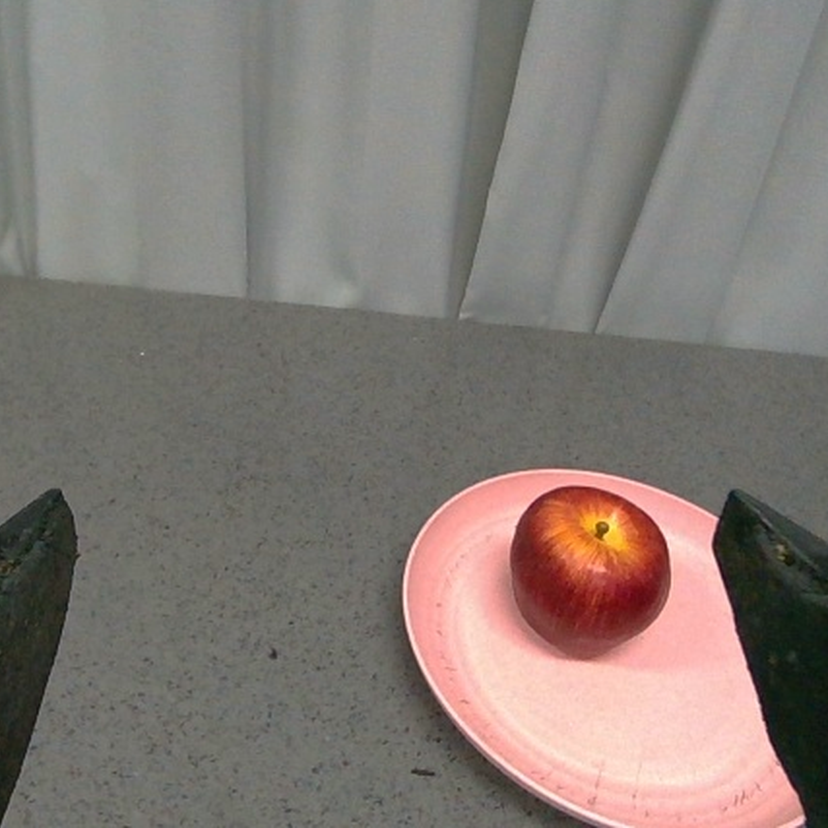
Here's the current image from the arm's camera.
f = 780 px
(1) Determine the left-right offset of the plate at column 642, row 735 from the fingertips. (in cm)
Solution: For the plate at column 642, row 735: 14.9 centimeters to the right.
(2) Distance from the end of the fingers to the apple, please. (in cm)
Solution: The apple is 30.8 centimeters away.
(3) How far from the camera would you say the plate at column 642, row 735 is in cm?
Solution: Its depth is about 37.6 centimeters.
